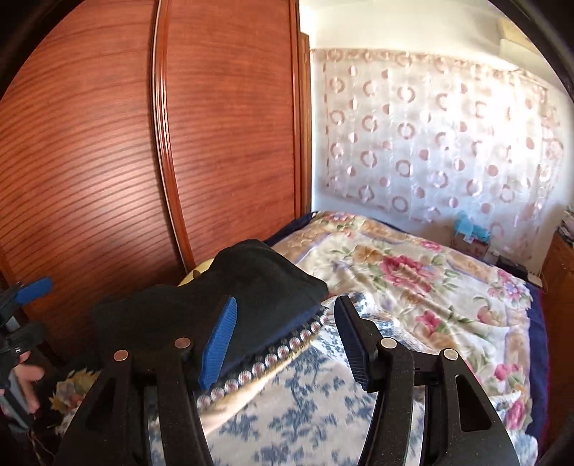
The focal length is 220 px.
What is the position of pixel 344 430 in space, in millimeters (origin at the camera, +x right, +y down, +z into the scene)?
(72, 238, 206)

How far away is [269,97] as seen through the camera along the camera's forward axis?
86.6 centimetres

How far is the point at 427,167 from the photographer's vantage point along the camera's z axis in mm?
1387

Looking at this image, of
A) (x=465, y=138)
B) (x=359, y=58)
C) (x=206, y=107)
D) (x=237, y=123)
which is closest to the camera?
(x=206, y=107)

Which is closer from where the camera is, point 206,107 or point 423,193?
point 206,107

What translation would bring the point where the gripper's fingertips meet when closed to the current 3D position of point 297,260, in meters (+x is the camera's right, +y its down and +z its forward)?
(0.041, 0.033, 0.821)

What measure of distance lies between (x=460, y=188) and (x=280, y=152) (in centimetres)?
134.3

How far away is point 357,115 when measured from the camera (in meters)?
1.563

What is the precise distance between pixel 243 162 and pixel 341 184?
125.6 cm

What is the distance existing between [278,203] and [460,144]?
54.80 inches

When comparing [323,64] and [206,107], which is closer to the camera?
[206,107]

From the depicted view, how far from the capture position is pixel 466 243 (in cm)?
125.3

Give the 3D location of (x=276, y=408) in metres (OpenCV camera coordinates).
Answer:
(-0.015, 0.219, 0.241)

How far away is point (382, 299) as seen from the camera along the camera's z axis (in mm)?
782

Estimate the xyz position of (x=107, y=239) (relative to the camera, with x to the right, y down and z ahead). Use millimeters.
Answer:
(-565, -15, 539)

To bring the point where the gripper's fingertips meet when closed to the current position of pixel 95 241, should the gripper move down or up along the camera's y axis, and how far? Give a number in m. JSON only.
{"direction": "up", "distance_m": 0.046}

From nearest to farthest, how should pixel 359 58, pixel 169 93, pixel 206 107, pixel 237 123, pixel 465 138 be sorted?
pixel 169 93 → pixel 206 107 → pixel 237 123 → pixel 465 138 → pixel 359 58

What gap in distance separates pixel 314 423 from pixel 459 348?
2.060 ft

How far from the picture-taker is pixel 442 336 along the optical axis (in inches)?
22.97

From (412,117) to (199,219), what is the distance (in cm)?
160.8

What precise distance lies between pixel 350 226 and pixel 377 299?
55.0 centimetres

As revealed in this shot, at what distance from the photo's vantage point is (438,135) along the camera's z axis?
1228mm

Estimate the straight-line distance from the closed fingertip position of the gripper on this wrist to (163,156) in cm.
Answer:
69.2

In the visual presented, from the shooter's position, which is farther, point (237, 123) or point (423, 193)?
point (423, 193)

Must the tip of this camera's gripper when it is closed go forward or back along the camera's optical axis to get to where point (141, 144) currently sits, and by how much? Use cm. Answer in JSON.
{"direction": "forward", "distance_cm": 40.9}

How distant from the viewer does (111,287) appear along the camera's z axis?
581 mm

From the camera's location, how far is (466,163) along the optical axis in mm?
1163
